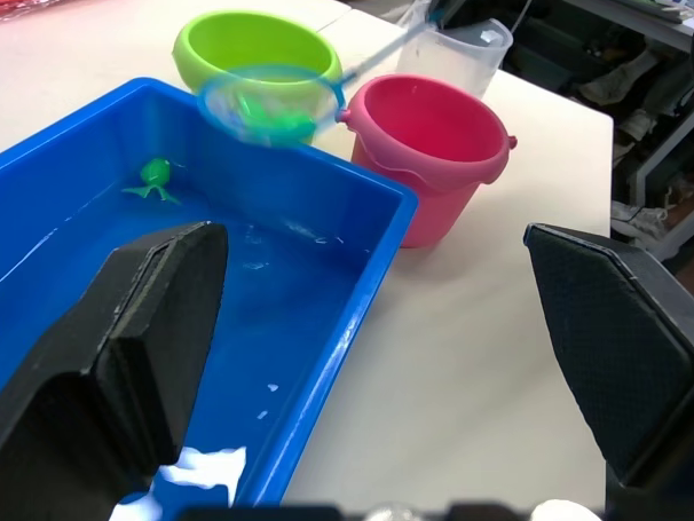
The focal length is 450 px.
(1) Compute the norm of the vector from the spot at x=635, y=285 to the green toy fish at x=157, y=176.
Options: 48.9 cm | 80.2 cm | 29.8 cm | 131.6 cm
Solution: 29.8 cm
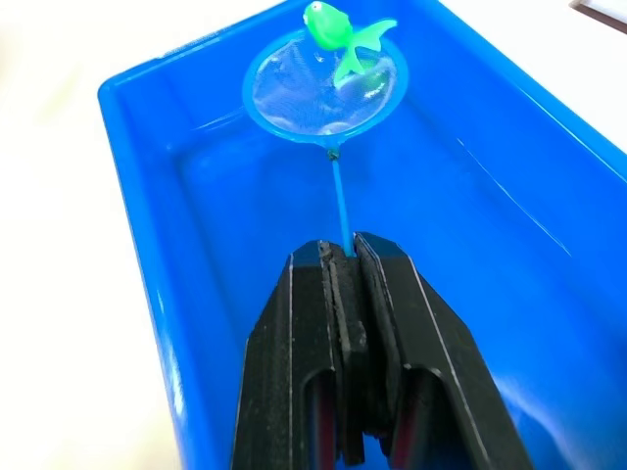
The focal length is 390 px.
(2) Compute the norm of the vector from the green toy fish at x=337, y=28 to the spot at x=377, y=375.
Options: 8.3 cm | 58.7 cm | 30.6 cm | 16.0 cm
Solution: 16.0 cm
